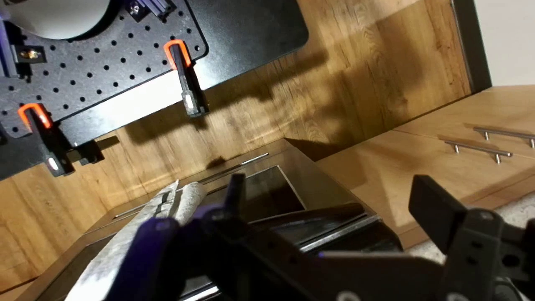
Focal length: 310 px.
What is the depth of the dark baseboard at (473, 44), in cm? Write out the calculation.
Actual size ≈ 10.3 cm
Opposite edges: (461, 47), (482, 42)
Apparent size = √((482 − 461)² + (47 − 42)²) = 22 px
Depth = focal length × actual size ÷ apparent size = 310 × 10.3 ÷ 22 = 145.1 cm
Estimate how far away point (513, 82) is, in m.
1.304
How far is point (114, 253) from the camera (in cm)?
51.3
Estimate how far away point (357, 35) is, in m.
1.347
